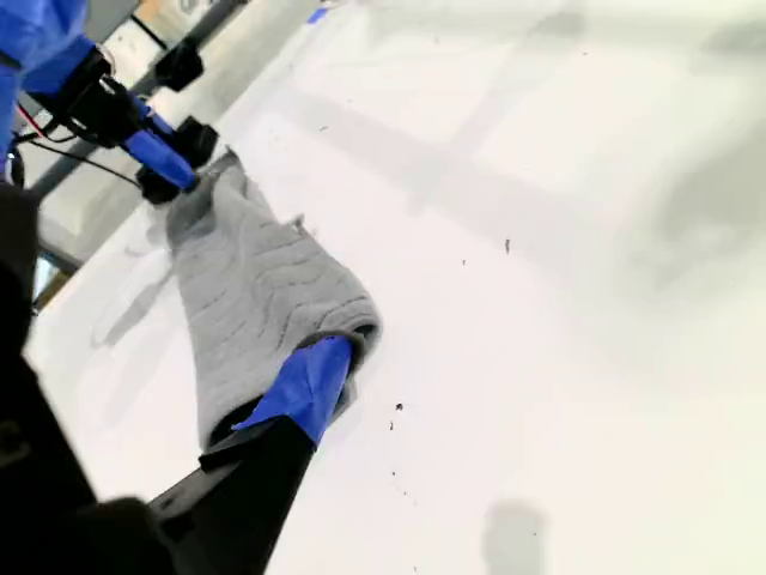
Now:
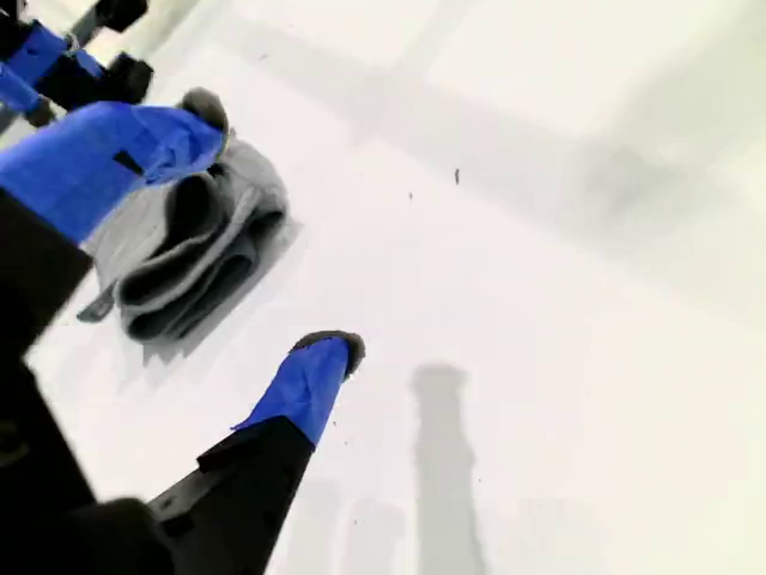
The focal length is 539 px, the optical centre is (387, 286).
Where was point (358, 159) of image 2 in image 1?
[413, 227]
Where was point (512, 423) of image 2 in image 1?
[563, 477]
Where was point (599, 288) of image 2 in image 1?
[642, 356]
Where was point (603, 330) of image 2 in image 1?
[647, 395]
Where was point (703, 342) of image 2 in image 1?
[738, 410]
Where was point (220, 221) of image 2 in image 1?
moved
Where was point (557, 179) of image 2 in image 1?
[601, 255]
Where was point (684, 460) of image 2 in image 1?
[721, 516]
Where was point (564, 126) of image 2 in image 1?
[607, 208]
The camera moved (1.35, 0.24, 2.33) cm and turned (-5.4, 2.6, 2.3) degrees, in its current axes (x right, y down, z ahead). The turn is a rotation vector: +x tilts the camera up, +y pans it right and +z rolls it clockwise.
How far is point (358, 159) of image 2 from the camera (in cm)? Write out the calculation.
Same point in image 1: (413, 227)
Lens distortion: small
With the camera's turn undone = (413, 227) rotated by (5.4, -2.6, -2.3) degrees = (385, 174)
Parallax in x = 385 − 358 = 27 px
Pixels from centre = 385 − 387 = -2 px
Depth = (focal length × move right − pixels from centre × move ahead) / parallax = (539 × 1.35 − (-2) × 2.33) / 27 = (727.65 − (-4.66)) / 27 = 732.31 / 27 = 27.1 cm
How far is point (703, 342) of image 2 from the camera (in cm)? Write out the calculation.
Same point in image 1: (738, 410)
Lens distortion: small
With the camera's turn undone = (738, 410) rotated by (5.4, -2.6, -2.3) degrees = (703, 342)
Parallax in x = 703 − 703 = 0 px, too small to triangulate
Depth by eye ≈ 13.7 cm
